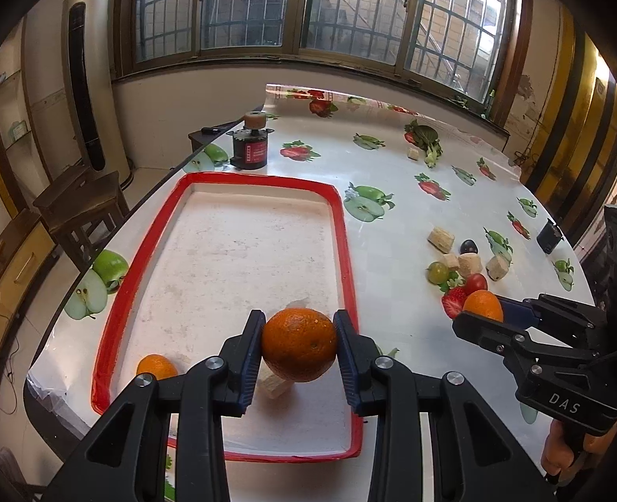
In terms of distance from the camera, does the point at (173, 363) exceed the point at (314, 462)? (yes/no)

yes

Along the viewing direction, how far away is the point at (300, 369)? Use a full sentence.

The point at (300, 369) appears at a camera distance of 0.096 meters.

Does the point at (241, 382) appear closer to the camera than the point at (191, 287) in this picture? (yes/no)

yes

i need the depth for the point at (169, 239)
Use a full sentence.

Seen from the camera, the point at (169, 239) lies at a depth of 0.248 meters.

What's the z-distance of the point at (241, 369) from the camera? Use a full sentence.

From the lens, the point at (241, 369) is about 0.073 meters away.

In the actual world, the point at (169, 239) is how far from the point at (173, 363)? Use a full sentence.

The distance of the point at (169, 239) from the point at (173, 363) is about 0.145 meters.

